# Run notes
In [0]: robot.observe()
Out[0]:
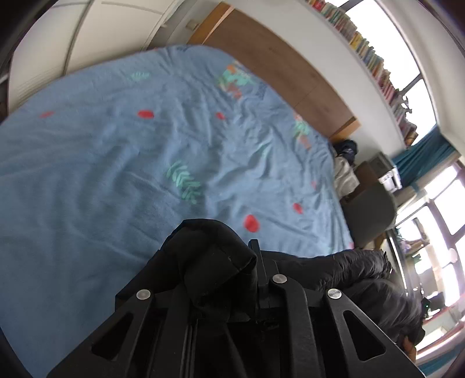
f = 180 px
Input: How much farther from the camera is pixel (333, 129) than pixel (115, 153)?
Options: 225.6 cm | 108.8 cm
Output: 108.8 cm
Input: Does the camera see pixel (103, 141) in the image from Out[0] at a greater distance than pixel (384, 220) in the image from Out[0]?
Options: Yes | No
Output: No
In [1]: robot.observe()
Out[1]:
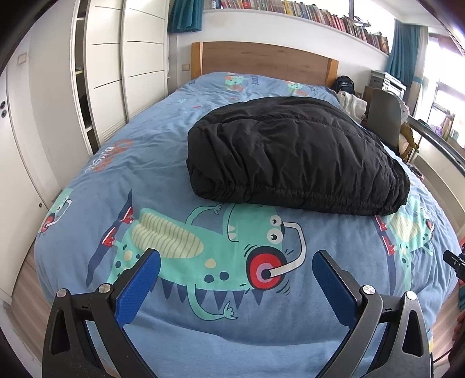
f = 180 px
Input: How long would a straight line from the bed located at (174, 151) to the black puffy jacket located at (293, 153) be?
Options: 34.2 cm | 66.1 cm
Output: 34.2 cm
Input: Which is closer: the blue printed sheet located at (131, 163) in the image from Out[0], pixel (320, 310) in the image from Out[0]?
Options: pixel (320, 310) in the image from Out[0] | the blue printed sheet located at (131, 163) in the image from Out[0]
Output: pixel (320, 310) in the image from Out[0]
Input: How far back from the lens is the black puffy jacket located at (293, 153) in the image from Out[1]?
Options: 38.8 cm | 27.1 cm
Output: 27.1 cm
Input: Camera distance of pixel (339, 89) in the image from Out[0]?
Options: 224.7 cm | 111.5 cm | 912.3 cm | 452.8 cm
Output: 111.5 cm
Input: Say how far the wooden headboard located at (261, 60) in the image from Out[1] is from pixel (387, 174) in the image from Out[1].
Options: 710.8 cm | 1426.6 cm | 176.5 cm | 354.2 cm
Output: 176.5 cm
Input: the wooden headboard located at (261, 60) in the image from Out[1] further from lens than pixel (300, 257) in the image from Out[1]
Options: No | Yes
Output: Yes
